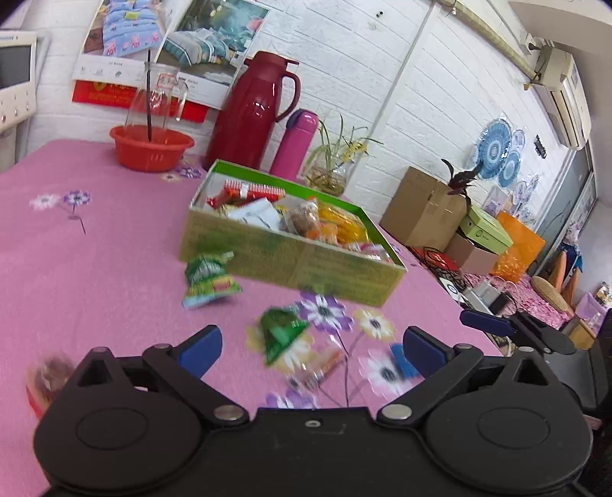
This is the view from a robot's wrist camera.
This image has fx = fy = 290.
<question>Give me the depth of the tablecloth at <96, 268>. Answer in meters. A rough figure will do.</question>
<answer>0.23 meters</answer>
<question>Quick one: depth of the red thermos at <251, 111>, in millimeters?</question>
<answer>527 millimeters</answer>
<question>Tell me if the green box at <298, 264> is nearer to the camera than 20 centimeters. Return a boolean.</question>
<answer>false</answer>
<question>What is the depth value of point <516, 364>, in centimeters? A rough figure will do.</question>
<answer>7 centimeters</answer>
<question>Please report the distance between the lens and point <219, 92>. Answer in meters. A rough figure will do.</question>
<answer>0.54 meters</answer>
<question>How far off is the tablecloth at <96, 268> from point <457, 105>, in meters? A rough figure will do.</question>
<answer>1.11 meters</answer>
